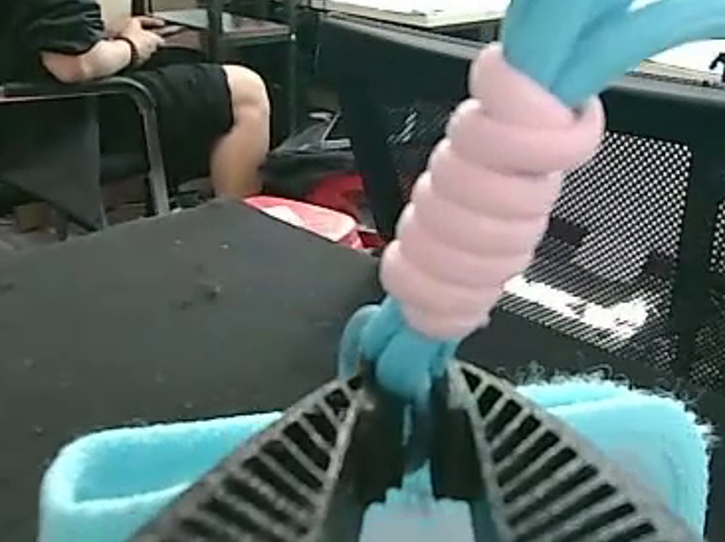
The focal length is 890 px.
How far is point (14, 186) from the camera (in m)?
1.687
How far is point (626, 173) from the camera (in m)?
0.538
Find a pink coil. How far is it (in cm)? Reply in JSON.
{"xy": [474, 218], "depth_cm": 11.3}
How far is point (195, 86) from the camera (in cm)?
179.9
